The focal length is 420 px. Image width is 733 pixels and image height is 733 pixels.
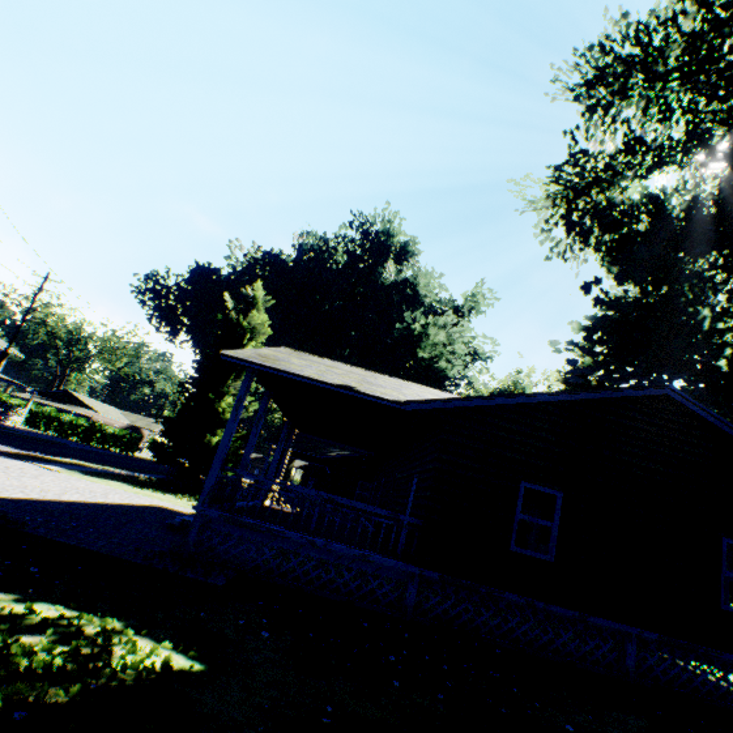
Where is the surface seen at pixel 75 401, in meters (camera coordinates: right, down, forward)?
(-46.82, 5.74, 67.96)

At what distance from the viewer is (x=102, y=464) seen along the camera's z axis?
1033 inches

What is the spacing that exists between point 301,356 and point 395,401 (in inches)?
222

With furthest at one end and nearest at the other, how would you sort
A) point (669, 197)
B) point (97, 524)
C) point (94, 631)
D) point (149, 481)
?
1. point (149, 481)
2. point (669, 197)
3. point (97, 524)
4. point (94, 631)

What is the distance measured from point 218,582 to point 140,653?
3.73 metres

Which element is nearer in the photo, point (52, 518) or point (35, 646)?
point (35, 646)

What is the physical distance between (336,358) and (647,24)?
32570mm

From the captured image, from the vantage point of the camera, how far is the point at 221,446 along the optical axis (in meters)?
9.68

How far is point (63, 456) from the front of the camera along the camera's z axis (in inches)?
1003

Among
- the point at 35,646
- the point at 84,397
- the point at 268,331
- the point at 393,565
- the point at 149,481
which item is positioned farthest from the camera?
the point at 84,397

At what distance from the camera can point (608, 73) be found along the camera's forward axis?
18.5m

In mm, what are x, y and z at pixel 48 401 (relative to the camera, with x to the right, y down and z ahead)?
(-48614, 5469, 64807)

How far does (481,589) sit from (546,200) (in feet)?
63.9

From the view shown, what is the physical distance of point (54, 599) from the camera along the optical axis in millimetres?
5190

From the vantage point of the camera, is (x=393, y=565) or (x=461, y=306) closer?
(x=393, y=565)

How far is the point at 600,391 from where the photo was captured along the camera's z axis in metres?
9.99

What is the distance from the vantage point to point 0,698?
310 cm

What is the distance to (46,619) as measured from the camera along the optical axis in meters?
4.55

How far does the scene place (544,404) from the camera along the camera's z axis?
10439 mm

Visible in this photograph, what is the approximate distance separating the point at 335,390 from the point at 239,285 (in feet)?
156

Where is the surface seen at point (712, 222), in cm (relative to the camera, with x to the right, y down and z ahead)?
(1159, -479, 1398)

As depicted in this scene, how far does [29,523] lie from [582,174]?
21115 millimetres

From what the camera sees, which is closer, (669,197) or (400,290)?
(669,197)
